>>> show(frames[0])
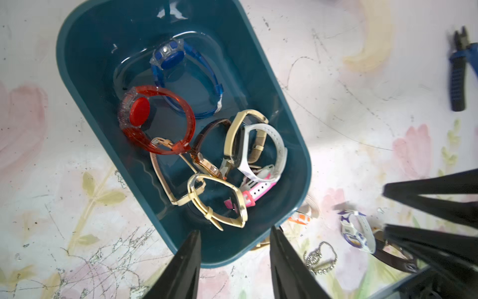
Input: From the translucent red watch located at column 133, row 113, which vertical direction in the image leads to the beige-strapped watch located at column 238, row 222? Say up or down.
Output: down
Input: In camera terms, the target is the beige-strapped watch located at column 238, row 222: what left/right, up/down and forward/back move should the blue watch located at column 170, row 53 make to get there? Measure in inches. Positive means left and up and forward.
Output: (-2.8, -6.5, 0.3)
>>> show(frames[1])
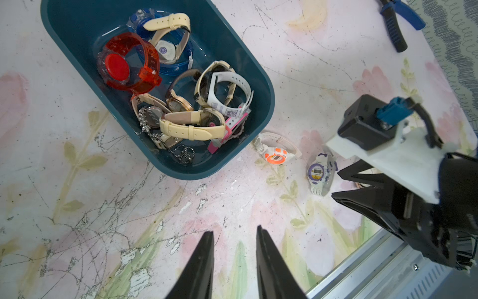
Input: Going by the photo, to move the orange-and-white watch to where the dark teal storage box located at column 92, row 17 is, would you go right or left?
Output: left
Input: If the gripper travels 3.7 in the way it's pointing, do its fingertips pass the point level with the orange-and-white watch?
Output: no
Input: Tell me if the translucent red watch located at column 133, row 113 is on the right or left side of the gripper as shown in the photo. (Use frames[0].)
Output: left
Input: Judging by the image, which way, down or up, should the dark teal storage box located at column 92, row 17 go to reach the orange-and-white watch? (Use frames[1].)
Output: down
